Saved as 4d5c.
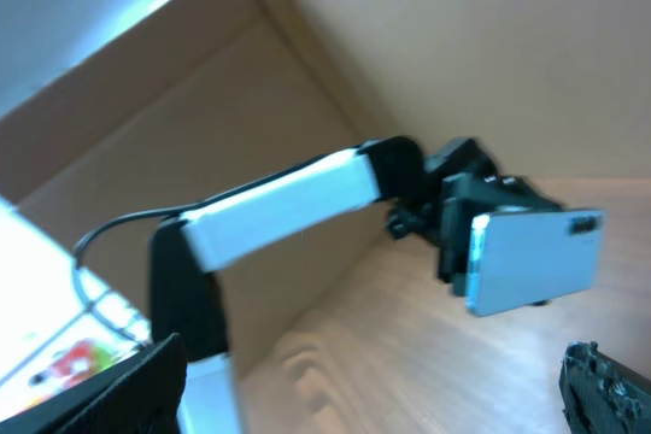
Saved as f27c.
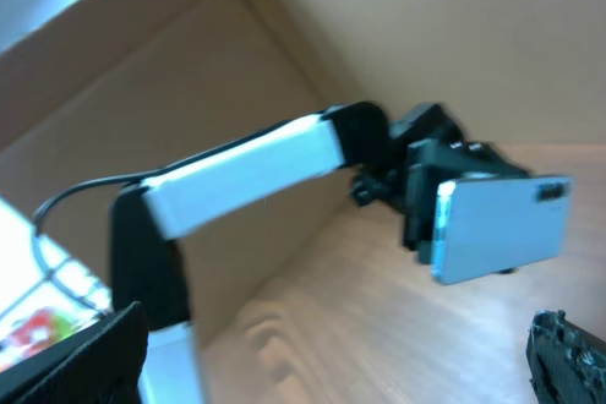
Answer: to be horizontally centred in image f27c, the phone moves left.
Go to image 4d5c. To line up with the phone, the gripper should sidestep right.
